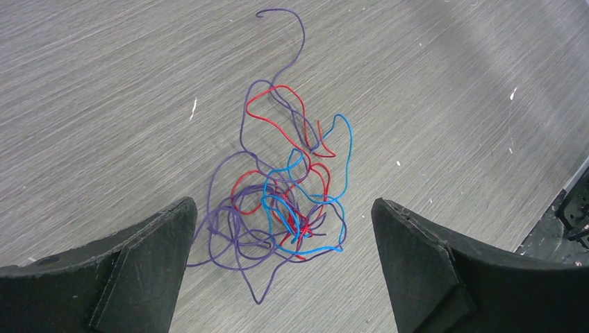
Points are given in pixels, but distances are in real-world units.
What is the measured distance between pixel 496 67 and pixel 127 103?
1.612ft

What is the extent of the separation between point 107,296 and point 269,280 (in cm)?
23.7

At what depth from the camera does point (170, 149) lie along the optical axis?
0.292 meters

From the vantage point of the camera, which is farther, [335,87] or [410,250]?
[335,87]

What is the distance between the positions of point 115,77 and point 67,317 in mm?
287

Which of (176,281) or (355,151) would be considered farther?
(355,151)

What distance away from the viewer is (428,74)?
399 millimetres

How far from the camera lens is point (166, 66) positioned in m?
0.305

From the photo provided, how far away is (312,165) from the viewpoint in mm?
328

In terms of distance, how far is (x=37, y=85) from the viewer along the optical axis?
26.9 cm

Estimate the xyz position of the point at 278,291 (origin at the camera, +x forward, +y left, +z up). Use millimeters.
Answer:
(297, 15, -123)

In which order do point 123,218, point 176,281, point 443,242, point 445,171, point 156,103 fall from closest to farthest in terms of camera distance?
point 443,242, point 176,281, point 123,218, point 156,103, point 445,171

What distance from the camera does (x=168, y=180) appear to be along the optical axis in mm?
286

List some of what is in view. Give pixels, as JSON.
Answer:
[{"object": "cables", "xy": [292, 201]}]

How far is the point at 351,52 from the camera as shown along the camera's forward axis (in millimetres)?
371

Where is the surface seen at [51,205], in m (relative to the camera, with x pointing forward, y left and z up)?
(0.257, 0.210, -0.033)

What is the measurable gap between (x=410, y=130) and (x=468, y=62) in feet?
0.505

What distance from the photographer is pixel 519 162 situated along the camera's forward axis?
1.367 ft
